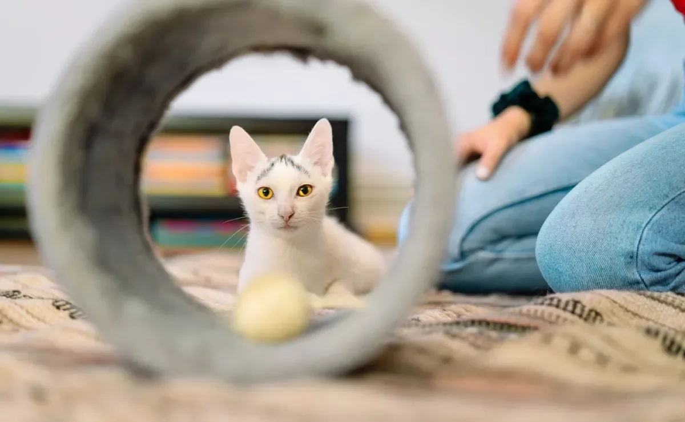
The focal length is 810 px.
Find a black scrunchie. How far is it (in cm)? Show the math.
Position in the image: (531, 106)
Opposite edges: (502, 94), (557, 120)
Span in pixels = sqrt((557 - 502)^2 + (120 - 94)^2) = 61 px
Actual span: about 7.6 cm
Depth = focal length * actual span / span in pixels = 810 * 7.6 / 61 = 100.9 cm
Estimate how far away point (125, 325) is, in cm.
57.3
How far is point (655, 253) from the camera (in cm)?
74.6
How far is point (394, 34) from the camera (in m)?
0.568
